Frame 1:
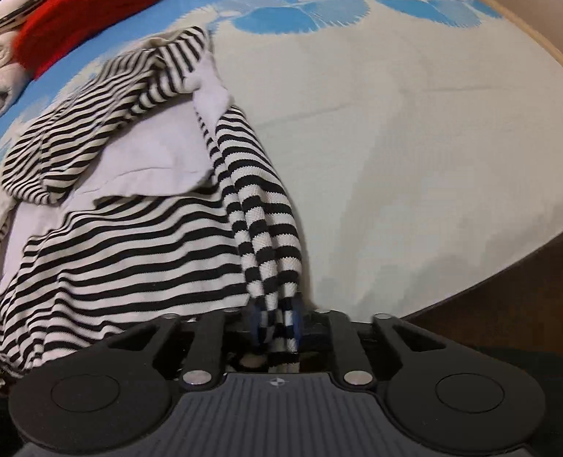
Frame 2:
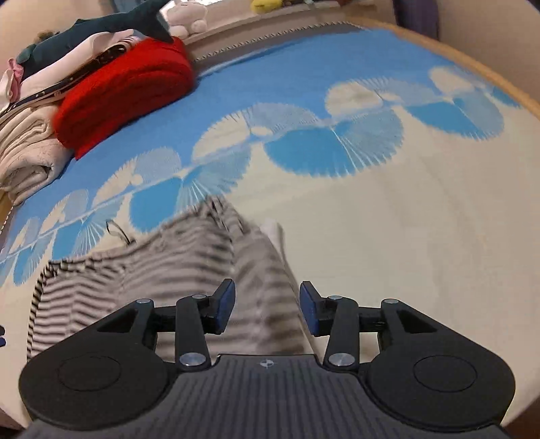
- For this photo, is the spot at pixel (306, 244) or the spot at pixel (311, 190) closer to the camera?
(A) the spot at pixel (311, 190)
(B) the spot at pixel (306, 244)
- B
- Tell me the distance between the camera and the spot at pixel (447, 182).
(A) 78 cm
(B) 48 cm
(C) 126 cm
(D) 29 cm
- D
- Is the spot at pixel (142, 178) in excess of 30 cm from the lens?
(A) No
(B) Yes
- B
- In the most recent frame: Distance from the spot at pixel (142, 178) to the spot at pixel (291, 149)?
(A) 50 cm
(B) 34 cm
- B
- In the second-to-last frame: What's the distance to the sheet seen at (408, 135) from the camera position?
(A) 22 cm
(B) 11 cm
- A
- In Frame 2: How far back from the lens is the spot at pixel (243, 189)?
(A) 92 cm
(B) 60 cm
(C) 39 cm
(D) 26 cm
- C
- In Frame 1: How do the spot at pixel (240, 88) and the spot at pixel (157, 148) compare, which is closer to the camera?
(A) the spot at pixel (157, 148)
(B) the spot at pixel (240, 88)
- A
